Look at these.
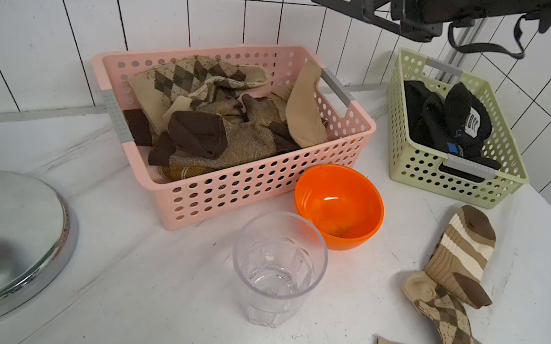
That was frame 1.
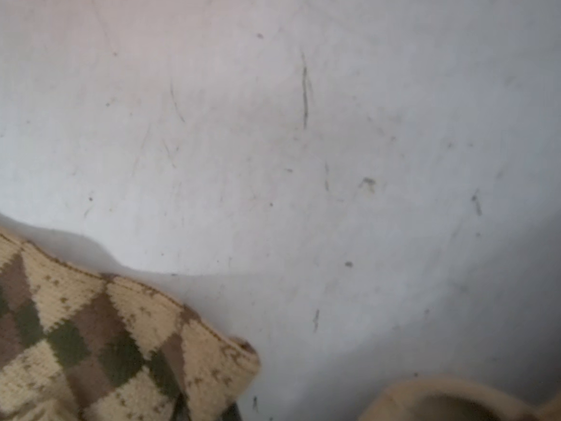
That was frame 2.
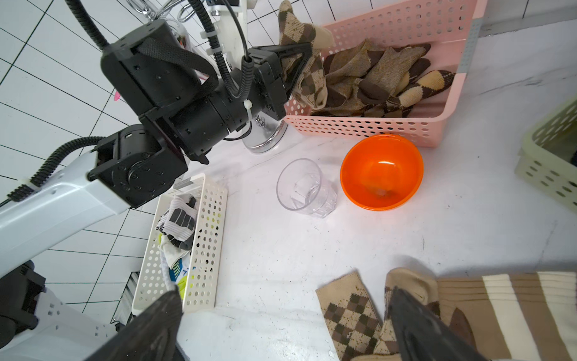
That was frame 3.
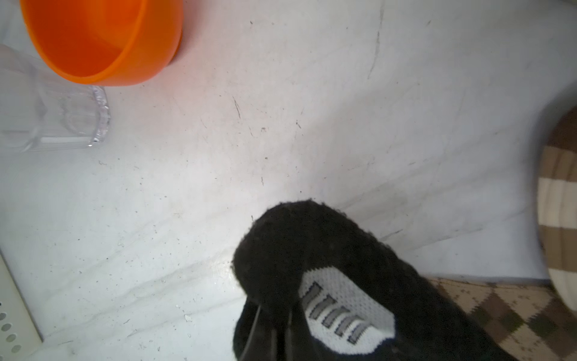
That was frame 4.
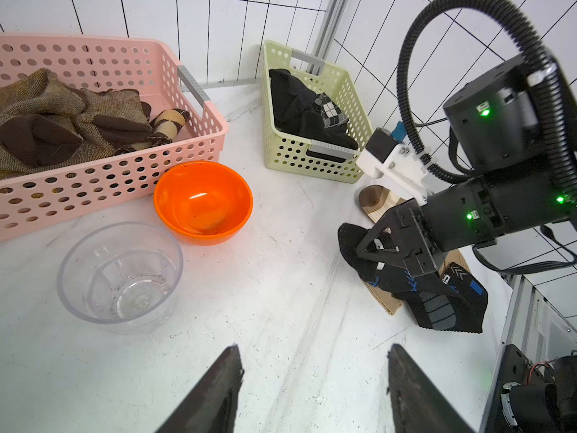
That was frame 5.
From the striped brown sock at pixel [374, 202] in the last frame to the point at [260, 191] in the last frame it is 22.3 centimeters.
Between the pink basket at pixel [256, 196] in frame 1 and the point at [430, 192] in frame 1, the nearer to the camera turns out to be the pink basket at pixel [256, 196] in frame 1.
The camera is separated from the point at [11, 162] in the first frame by 41.4 centimeters.
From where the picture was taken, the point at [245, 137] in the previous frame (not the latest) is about 16.5 centimeters away.
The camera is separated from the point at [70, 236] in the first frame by 35.6 centimeters.
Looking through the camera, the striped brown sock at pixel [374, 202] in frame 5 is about 46.4 centimeters away.
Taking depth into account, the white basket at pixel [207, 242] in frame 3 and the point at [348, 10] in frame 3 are 54.5 centimeters apart.
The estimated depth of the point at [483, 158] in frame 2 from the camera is 9.8 centimeters.
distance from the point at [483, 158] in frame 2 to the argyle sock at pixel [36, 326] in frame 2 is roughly 13.1 centimeters
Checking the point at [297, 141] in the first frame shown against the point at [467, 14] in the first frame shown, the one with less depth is the point at [467, 14] in the first frame shown.
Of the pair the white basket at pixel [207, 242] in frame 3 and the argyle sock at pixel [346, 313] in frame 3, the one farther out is the white basket.
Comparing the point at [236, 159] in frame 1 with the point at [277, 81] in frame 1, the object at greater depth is the point at [277, 81] in frame 1.
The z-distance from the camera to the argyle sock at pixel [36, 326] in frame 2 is 8.0 centimeters.
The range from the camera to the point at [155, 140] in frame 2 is 8.4 centimeters.
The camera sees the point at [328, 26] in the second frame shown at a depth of 8.8 centimeters.
